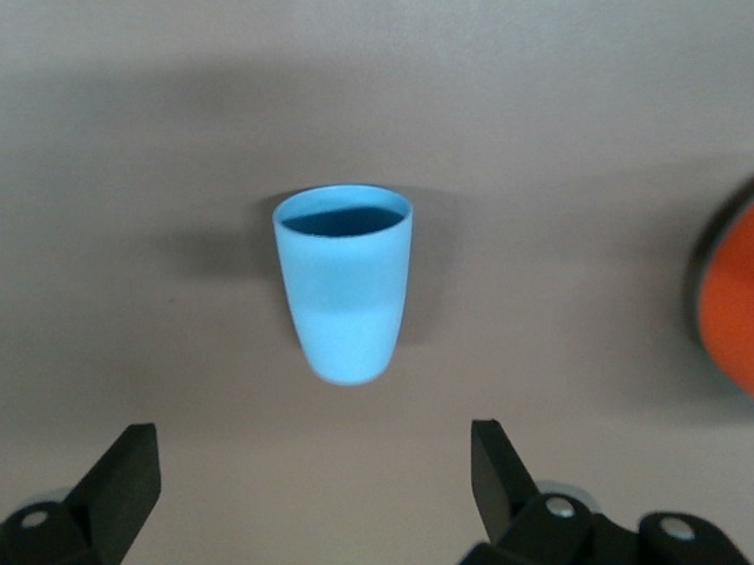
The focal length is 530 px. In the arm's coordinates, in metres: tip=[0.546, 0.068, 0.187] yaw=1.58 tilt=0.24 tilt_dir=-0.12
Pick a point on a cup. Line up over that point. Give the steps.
Cup: pixel (342, 311)
Spot straight below the gripper: (334, 272)
Error right in the picture: about 0.004 m
Error up in the picture: about -0.024 m
Picture right, in the arm's axes = (cos(yaw), sin(yaw)) = (cos(1.58), sin(1.58)) = (-0.009, 1.000)
Picture up, in the arm's axes = (-sin(yaw), cos(yaw)) = (-1.000, -0.009)
Move = error right * picture right + error up * picture up = 0.004 * (-0.009, 1.000) + (-0.024) * (-1.000, -0.009) = (0.024, 0.004) m
Goal = tip + move = (0.546, 0.068) + (0.024, 0.004) = (0.570, 0.072) m
Length of the move = sqrt(0.024^2 + 0.004^2) = 0.024 m
Lined up to begin with (within 0.02 m)? 0.024 >= 0.02, so no
